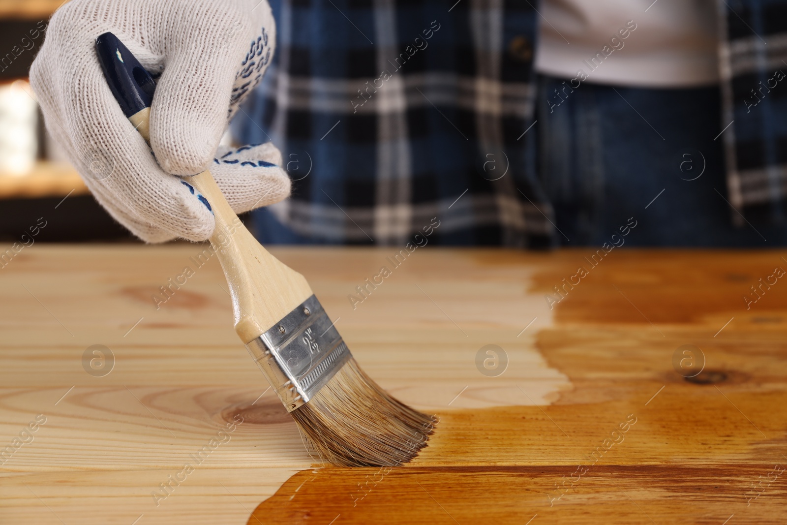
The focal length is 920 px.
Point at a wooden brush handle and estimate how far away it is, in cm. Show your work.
Location: (245, 261)
Edges: (148, 108), (280, 318)
Size in pixels = √((280 − 148)² + (318 − 108)²) = 248 px
Actual size ≈ 9.5 cm
Depth = focal length × actual size ÷ size in pixels = 920 × 9.5 ÷ 248 = 35.2 cm
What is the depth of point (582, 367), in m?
0.410
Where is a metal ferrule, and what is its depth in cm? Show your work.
Location: (300, 354)
Edges: (279, 398), (322, 306)
Size in pixels = √((322 − 279)² + (398 − 306)²) = 102 px
Actual size ≈ 3.8 cm
Depth = focal length × actual size ÷ size in pixels = 920 × 3.8 ÷ 102 = 34.3 cm
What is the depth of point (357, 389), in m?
0.362
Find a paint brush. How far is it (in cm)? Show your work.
Location: (285, 320)
Edges: (96, 39), (385, 464)
Size in pixels = √((385 − 96)² + (464 − 39)²) = 514 px
Actual size ≈ 19.5 cm
Depth = focal length × actual size ÷ size in pixels = 920 × 19.5 ÷ 514 = 34.9 cm
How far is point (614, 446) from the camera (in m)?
0.347
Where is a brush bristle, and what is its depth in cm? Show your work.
Location: (362, 423)
Edges: (301, 406), (427, 439)
Size in pixels = √((427 − 301)² + (439 − 406)²) = 130 px
Actual size ≈ 5.0 cm
Depth = focal length × actual size ÷ size in pixels = 920 × 5.0 ÷ 130 = 35.4 cm
